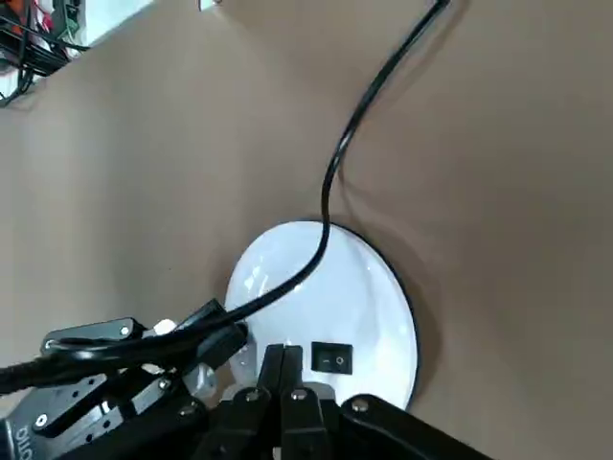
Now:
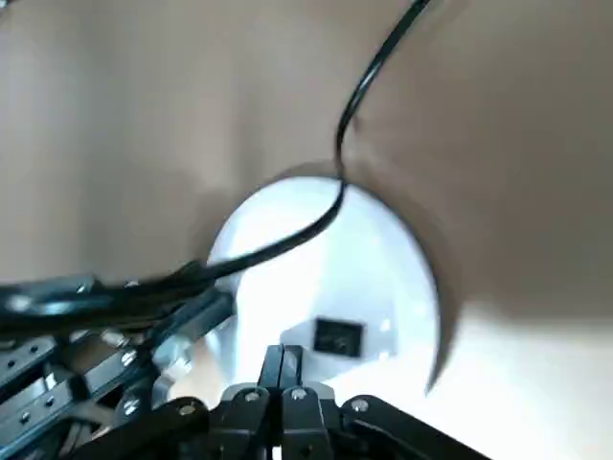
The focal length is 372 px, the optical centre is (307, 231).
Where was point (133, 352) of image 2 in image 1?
[168, 380]
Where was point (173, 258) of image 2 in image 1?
[196, 293]
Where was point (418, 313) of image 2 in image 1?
[399, 335]
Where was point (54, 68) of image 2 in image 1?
[84, 131]
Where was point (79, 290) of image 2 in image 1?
[123, 333]
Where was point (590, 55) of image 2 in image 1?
[521, 114]
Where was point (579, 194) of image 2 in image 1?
[524, 229]
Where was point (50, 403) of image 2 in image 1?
[107, 425]
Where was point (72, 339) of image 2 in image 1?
[119, 372]
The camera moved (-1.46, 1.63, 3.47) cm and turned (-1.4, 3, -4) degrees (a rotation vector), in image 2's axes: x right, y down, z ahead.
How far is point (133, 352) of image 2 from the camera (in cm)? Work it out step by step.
Match in image 1: (168, 380)
Lens distortion: small
With the camera's turn undone = (168, 380) rotated by (1.4, -3, 4) degrees = (137, 362)
Shift in y = 362 - 352 = 10 px
Pixels from centre = 362 - 231 = 131 px
Depth = (focal length · move down - pixels from centre · move ahead) / shift = (372 · 1.63 - 131 · 3.47) / 10 = (606.36 - 454.57) / 10 = 151.79 / 10 = 15.2 cm
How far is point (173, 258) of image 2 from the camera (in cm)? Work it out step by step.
Match in image 1: (196, 293)
Lens distortion: small
With the camera's turn undone = (196, 293) rotated by (1.4, -3, 4) degrees = (171, 276)
Shift in y = 276 - 258 = 18 px
Pixels from centre = 276 - 231 = 45 px
Depth = (focal length · move down - pixels from centre · move ahead) / shift = (372 · 1.63 - 45 · 3.47) / 18 = (606.36 - 156.15) / 18 = 450.21 / 18 = 25.0 cm
